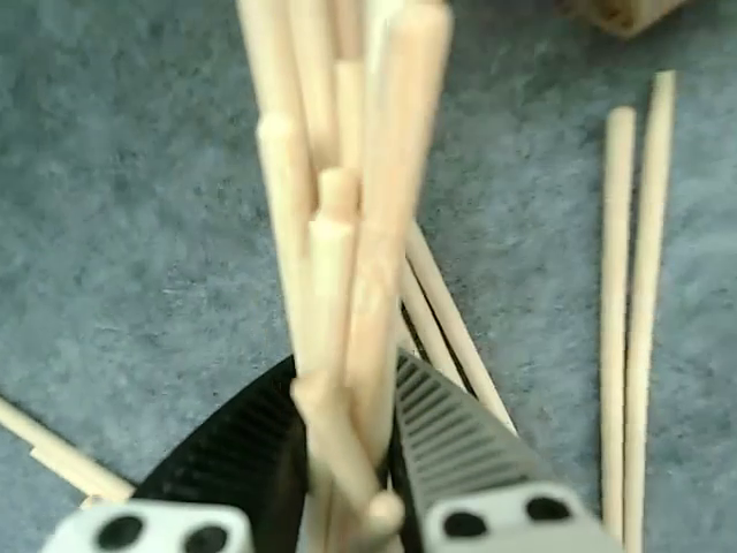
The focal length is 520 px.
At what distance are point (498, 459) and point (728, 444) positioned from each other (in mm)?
107

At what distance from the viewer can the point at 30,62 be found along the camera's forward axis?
12.3 centimetres

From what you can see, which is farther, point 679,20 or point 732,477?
point 732,477

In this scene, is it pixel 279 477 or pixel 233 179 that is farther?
pixel 233 179

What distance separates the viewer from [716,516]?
0.163 meters

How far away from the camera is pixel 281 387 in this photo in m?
0.113

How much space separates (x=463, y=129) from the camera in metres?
0.124

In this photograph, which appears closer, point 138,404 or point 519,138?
point 519,138

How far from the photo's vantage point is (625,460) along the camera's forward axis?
155 millimetres

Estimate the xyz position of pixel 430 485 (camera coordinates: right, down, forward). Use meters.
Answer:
(0.010, 0.034, 0.086)

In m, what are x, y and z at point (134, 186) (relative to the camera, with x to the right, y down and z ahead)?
(-0.060, -0.023, 0.133)

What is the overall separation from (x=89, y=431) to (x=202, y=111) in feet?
0.345

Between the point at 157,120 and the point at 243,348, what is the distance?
0.064 m

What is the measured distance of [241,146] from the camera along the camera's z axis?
0.420 ft

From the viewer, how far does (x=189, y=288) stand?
142mm

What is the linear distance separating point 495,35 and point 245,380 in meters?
0.112

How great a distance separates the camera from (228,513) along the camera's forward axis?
0.076 m

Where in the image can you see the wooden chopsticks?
(346,230)
